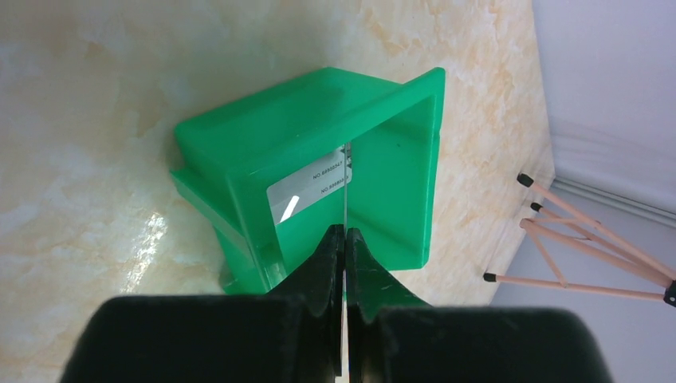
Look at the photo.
[INFO] measured depth of pixel (271,104): 172mm.
[INFO] real distance pixel (271,104) to pixel (587,95): 566mm.
[INFO] depth reading for pixel (587,95): 536mm.
